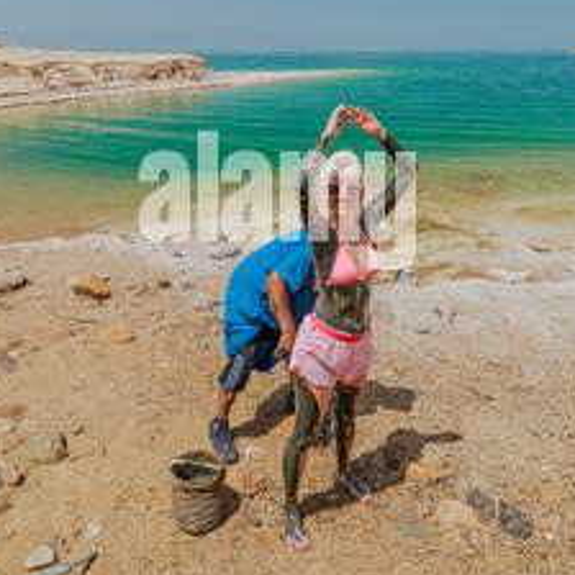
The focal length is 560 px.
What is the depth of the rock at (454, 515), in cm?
348.8
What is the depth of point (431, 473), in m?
3.856
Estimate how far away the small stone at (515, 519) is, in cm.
343.3
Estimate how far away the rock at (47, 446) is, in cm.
403.9
